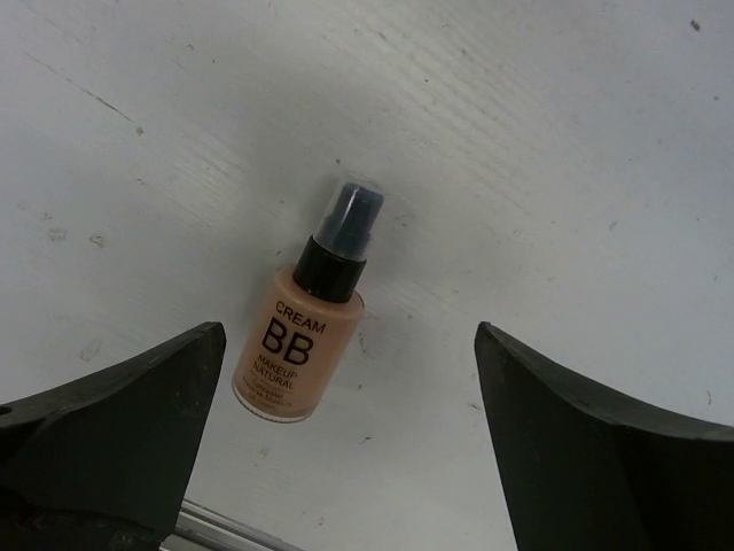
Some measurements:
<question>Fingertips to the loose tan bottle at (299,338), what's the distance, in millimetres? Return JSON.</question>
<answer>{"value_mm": 19}</answer>
